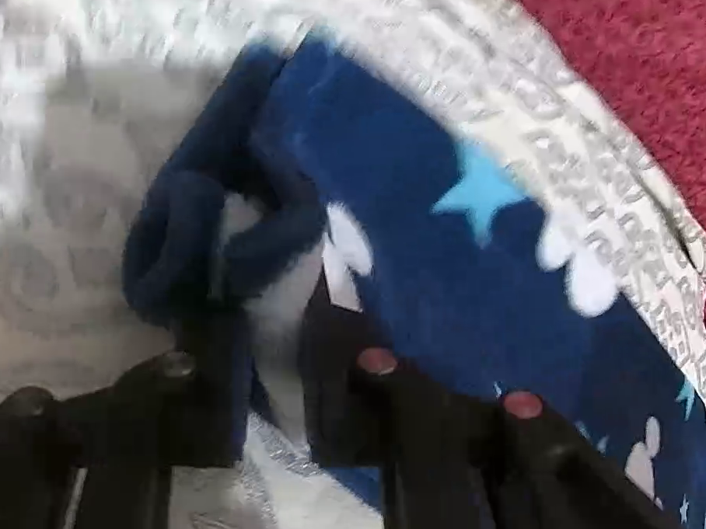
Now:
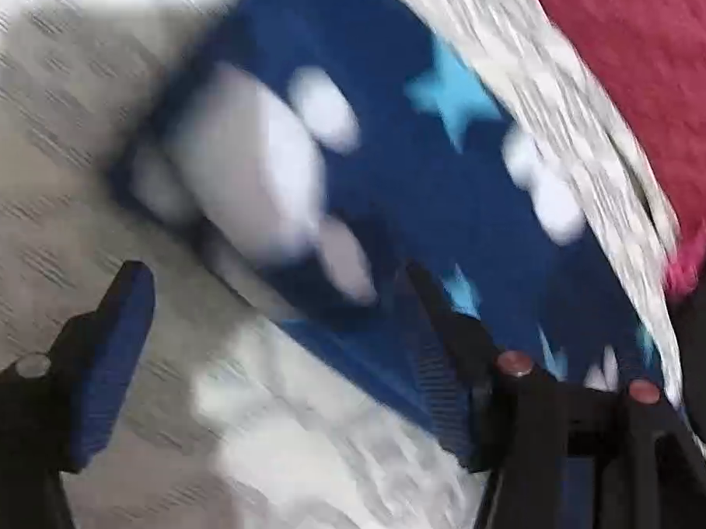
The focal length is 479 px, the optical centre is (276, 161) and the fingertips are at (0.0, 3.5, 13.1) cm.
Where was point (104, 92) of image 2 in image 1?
[73, 239]
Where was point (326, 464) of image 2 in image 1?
out of view
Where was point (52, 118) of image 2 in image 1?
[16, 277]
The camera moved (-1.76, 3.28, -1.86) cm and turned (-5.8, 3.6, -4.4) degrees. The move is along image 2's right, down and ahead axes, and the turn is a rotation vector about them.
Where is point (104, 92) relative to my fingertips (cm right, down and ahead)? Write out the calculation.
Match in image 1: (73, 239)
Lens distortion: too large to triangulate
Estimated depth ≈ 16.5 cm
Right of the camera ≈ -6.3 cm
Down from the camera ≈ -2.5 cm
From the fingertips = (right, down, depth) − fingertips = (-6.3, -2.5, 16.5) − (0.0, 3.5, 13.1) = (-6.3, -6.0, 3.4) cm
Between the fingers? no
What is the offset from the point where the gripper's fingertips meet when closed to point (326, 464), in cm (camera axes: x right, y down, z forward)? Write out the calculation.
Match in image 1: out of view, so can't triangulate
Estimated depth ≈ 16.3 cm
Right of the camera ≈ 2.0 cm
Down from the camera ≈ 12.2 cm
From the fingertips = (right, down, depth) − fingertips = (2.0, 12.2, 16.3) − (0.0, 3.5, 13.1) = (2.0, 8.7, 3.2) cm
Between the fingers? no
